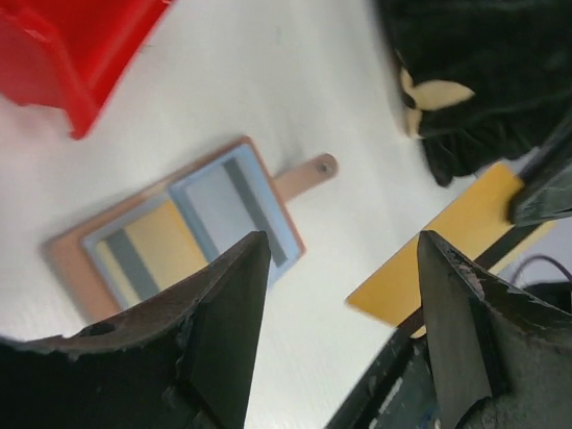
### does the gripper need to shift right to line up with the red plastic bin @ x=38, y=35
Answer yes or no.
no

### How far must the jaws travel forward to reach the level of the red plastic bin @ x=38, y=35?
Approx. 6.6 centimeters.

